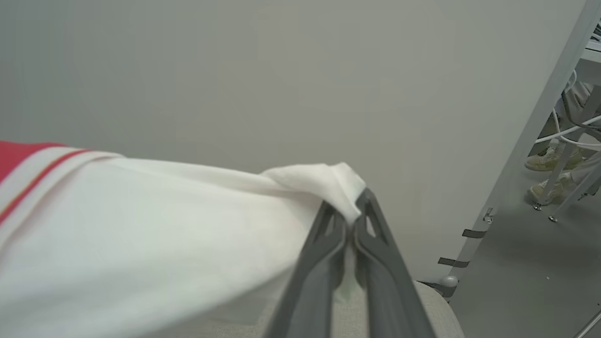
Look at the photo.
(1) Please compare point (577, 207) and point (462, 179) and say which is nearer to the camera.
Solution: That would be point (462, 179).
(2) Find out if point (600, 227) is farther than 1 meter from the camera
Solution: Yes
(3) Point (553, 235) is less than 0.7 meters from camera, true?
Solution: No
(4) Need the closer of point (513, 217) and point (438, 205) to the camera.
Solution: Point (438, 205) is closer.
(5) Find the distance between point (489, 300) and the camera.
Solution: I'd say 0.99 meters.
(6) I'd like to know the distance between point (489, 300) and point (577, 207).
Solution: 1.00 meters
